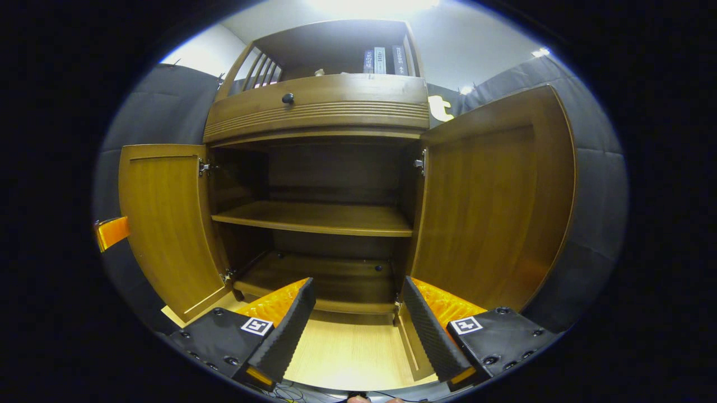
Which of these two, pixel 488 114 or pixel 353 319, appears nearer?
pixel 488 114

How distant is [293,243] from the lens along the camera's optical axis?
76.2cm

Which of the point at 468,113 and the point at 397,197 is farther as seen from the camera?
the point at 397,197

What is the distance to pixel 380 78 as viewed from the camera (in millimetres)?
278

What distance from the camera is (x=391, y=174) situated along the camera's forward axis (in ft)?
2.191

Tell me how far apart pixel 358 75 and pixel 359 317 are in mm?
793

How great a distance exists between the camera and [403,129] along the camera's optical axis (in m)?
0.306

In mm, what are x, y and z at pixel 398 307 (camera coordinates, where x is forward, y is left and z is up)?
(441, -115, -340)

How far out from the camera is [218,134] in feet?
1.033

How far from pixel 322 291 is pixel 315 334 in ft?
0.574

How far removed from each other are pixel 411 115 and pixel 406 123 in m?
0.024

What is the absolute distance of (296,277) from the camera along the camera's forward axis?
57.8 cm

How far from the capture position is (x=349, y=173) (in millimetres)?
673

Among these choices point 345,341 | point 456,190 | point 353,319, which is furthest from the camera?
point 353,319

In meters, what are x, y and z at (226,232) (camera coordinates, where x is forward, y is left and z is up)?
(0.453, 0.428, -0.097)

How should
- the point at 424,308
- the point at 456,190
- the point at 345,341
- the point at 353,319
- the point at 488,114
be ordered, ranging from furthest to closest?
the point at 353,319, the point at 345,341, the point at 456,190, the point at 488,114, the point at 424,308

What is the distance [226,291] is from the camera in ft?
1.349

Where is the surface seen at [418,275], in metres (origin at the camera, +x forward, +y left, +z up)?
(0.318, -0.116, -0.157)

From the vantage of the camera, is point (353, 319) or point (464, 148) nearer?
point (464, 148)

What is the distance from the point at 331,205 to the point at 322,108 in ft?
1.224

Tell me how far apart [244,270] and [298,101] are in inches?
25.46

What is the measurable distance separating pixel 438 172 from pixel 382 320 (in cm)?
57.7

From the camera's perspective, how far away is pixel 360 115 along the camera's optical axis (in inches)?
11.66
